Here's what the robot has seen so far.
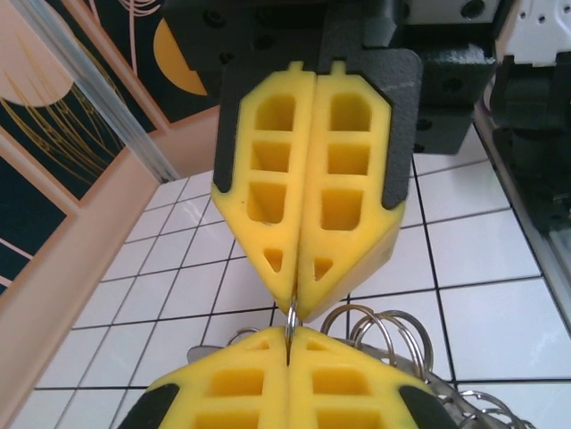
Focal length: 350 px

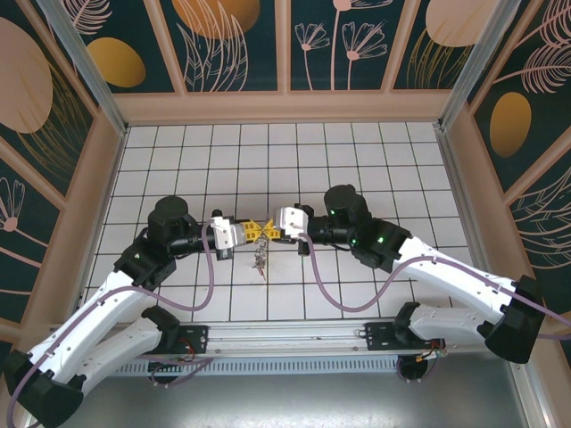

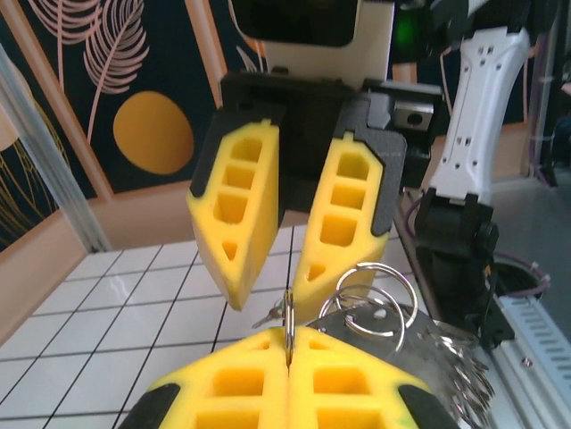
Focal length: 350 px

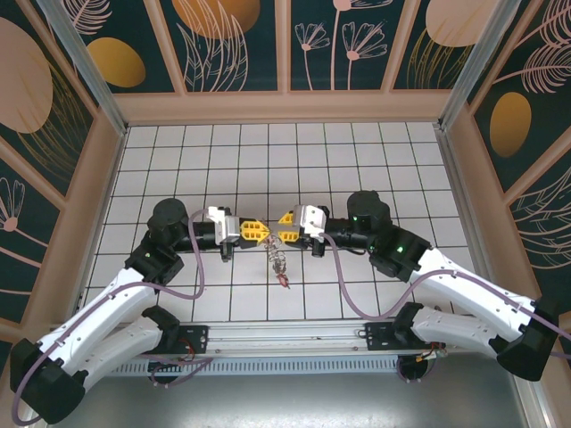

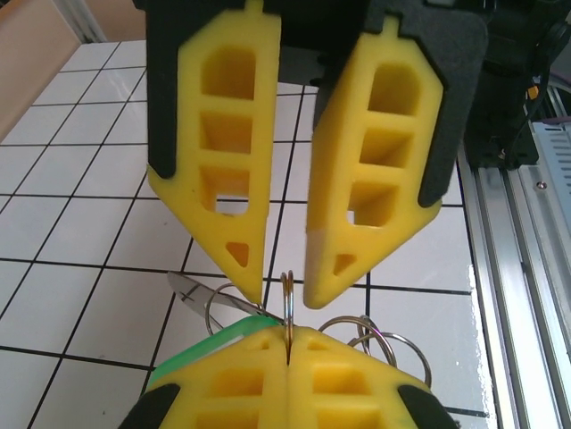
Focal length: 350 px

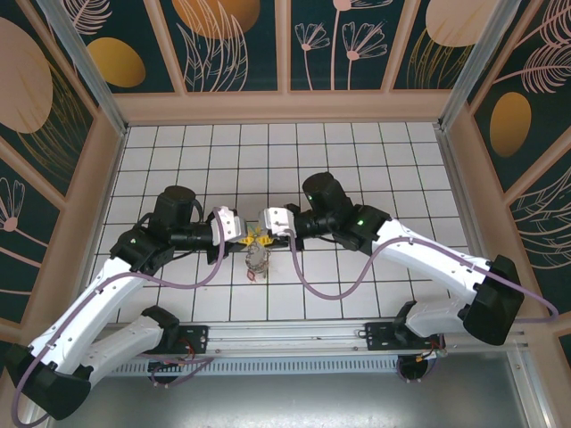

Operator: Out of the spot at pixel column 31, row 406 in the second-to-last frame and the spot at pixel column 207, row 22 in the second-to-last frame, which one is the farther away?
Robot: spot at pixel column 31, row 406 in the second-to-last frame
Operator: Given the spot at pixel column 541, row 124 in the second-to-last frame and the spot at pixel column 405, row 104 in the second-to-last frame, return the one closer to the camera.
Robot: spot at pixel column 405, row 104 in the second-to-last frame
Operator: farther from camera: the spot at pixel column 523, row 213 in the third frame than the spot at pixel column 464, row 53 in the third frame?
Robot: yep
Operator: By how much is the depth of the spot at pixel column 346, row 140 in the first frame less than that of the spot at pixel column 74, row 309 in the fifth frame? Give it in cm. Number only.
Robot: 29.3
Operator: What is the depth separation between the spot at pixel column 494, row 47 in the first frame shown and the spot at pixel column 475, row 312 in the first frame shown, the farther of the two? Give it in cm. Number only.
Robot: 23.9
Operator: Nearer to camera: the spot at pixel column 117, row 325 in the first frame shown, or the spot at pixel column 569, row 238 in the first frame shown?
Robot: spot at pixel column 569, row 238 in the first frame shown
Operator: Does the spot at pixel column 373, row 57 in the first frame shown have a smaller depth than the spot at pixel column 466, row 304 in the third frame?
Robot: yep
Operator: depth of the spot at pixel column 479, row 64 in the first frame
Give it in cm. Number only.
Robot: 10.8
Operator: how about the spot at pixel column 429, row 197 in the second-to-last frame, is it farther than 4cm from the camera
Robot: yep
